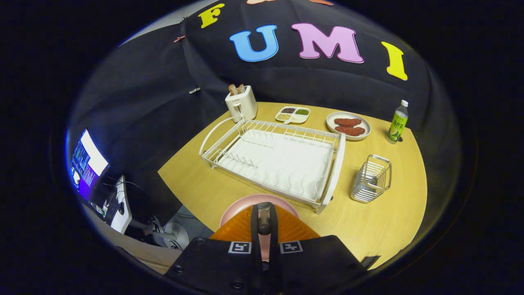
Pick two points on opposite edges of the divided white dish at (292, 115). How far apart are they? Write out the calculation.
Real span ≈ 15.7 cm
Edges: (276, 115), (309, 115)
Span in the image = 309 − 276 = 33 px
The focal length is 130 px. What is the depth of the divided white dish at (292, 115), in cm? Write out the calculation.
Depth = focal length × real span ÷ span in the image = 130 × 15.7 ÷ 33 = 61.8 cm
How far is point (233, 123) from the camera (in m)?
0.66
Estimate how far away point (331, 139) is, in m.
0.43
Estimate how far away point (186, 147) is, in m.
0.61
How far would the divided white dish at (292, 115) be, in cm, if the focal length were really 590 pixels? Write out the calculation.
Depth = focal length × real span ÷ span in the image = 590 × 15.7 ÷ 33 = 280.7 cm
